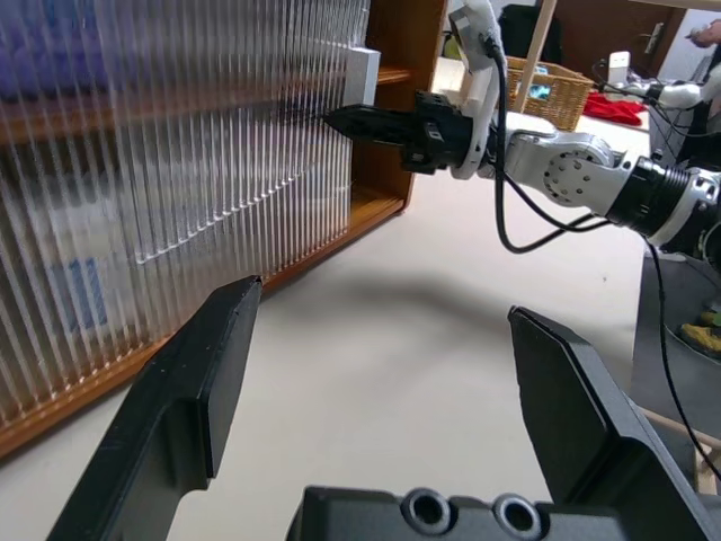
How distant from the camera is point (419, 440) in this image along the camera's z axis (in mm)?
265

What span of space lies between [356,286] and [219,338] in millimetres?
323

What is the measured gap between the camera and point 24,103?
0.563ft

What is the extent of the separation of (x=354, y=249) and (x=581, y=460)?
38.7 cm

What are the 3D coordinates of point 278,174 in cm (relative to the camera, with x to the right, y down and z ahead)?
(-5.9, -7.1, 31.9)

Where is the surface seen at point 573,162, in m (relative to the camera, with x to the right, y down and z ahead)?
(0.165, -0.085, 0.342)

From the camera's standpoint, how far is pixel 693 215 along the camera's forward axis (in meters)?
0.323

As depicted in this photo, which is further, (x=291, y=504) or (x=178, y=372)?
(x=291, y=504)

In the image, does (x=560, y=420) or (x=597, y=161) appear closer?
(x=560, y=420)

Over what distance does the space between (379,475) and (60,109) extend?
233mm

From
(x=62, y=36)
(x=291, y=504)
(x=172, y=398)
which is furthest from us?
(x=291, y=504)

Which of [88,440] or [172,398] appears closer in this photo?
[172,398]

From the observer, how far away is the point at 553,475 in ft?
0.280

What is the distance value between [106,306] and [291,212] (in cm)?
15.3

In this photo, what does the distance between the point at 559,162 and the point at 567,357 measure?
305 mm

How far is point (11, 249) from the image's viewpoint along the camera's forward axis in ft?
0.619

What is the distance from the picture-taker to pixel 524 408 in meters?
0.102

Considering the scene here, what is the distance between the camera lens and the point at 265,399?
0.280 m

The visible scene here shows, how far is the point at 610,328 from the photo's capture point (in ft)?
1.263

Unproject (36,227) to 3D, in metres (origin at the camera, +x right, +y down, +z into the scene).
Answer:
(-0.143, -0.020, 0.194)

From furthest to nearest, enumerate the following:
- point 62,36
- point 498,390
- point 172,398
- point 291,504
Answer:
point 498,390, point 291,504, point 62,36, point 172,398

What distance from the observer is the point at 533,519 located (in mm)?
60
